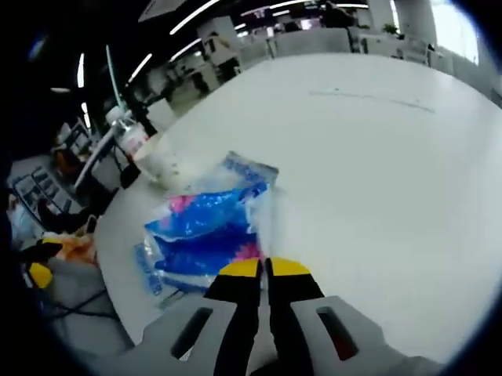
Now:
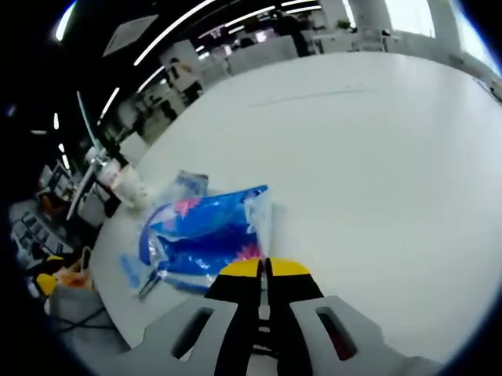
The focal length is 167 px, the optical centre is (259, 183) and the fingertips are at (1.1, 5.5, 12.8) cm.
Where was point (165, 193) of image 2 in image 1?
[207, 178]
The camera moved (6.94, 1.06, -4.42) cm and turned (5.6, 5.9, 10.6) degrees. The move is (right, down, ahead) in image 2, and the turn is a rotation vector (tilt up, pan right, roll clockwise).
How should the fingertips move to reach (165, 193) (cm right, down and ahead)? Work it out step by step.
Same point in image 1: (207, 178)
Lens distortion: too large to triangulate
Depth ≈ 26.4 cm
Right of the camera ≈ -16.8 cm
Down from the camera ≈ 1.8 cm
Offset = (right, down, depth) − fingertips = (-16.8, 1.8, 26.4) − (1.1, 5.5, 12.8) = (-17.9, -3.7, 13.6) cm
Would the fingertips close on that exact spot? no
